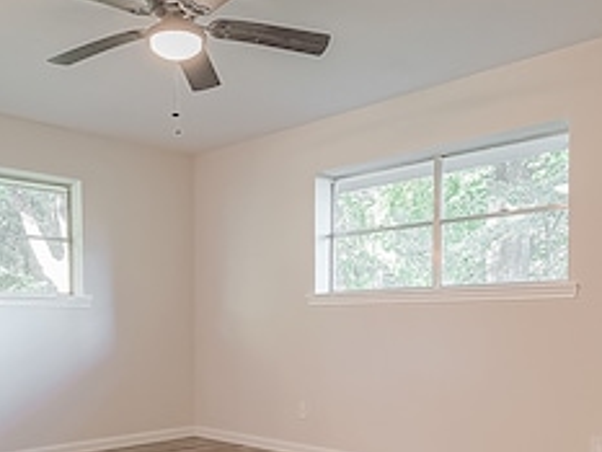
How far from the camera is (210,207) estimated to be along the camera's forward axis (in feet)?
18.7

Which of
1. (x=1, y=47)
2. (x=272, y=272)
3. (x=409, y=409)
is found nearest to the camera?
(x=1, y=47)

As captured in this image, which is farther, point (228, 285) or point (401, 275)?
point (228, 285)

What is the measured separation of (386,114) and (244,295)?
184 cm

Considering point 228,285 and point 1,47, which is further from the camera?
point 228,285

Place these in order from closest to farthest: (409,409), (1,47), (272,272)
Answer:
(1,47) → (409,409) → (272,272)

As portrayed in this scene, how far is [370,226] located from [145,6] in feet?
8.02

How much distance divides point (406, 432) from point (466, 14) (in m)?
2.48

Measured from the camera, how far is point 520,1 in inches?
129

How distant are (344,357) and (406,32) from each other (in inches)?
86.0

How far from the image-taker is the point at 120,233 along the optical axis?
5245 mm

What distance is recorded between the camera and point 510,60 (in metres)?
3.97

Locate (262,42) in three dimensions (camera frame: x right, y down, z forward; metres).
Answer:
(-0.18, -0.73, 2.88)

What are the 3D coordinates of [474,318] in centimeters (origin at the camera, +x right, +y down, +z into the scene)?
(103, 60, 397)

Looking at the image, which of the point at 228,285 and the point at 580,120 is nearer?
the point at 580,120

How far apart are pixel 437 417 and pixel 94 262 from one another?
2.88 meters

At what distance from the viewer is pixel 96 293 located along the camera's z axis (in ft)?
16.4

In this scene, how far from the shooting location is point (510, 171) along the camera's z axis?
4133mm

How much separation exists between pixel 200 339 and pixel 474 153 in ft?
9.17

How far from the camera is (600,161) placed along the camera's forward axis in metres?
3.64

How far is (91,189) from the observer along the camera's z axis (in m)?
5.08

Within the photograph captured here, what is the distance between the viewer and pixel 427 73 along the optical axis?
4.11 metres

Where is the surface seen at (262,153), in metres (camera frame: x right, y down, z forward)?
(-0.34, -0.53, 5.34)
